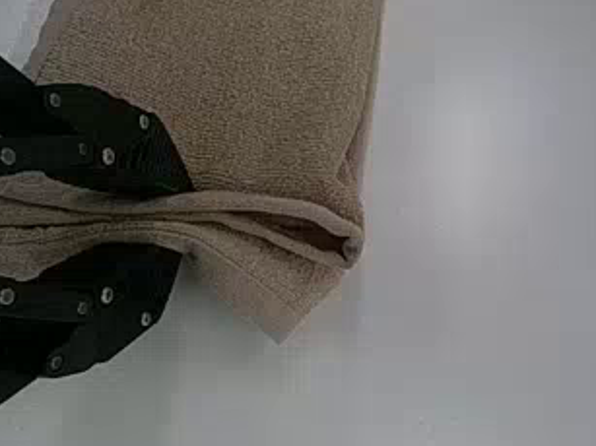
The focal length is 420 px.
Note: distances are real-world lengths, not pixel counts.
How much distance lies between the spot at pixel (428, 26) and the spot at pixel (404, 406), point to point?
Somewhere around 9.8 inches.
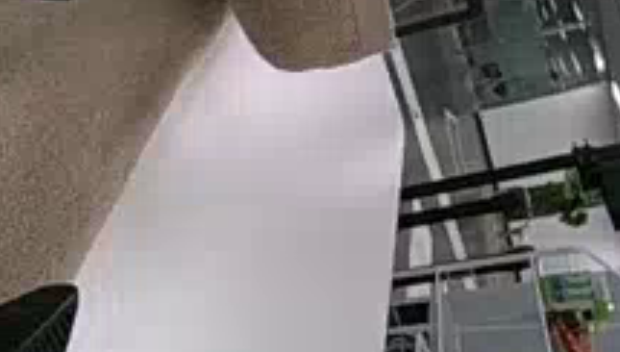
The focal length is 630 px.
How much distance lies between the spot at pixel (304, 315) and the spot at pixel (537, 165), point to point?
Somewhere around 71.8 inches.
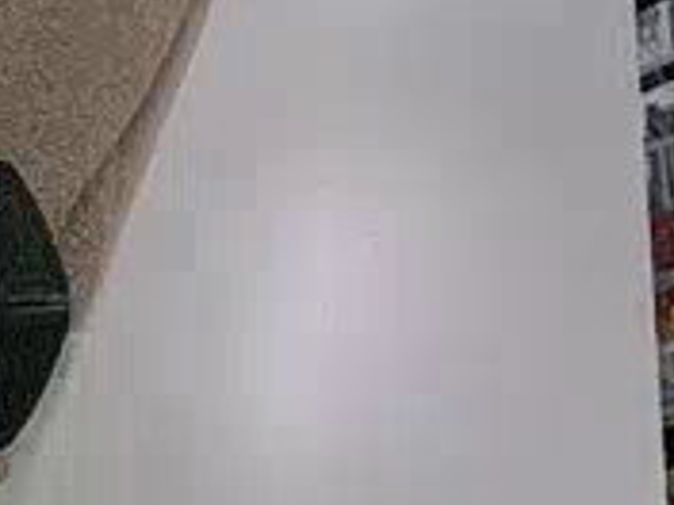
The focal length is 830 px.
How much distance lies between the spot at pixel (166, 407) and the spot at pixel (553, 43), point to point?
Somewhere around 15.8 inches.
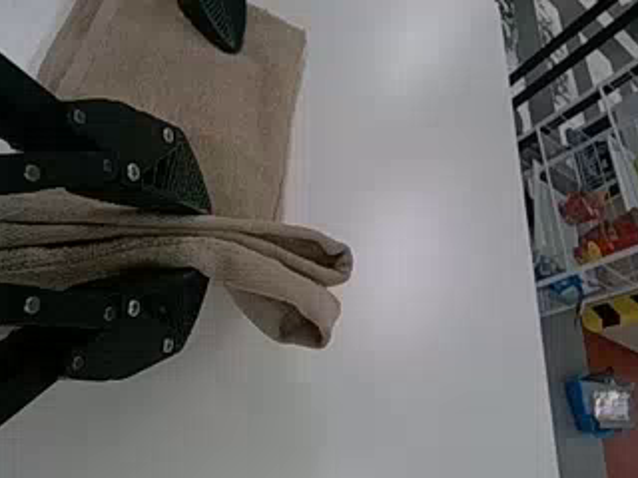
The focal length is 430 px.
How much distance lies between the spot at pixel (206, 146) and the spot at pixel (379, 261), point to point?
Somewhere around 6.9 inches.
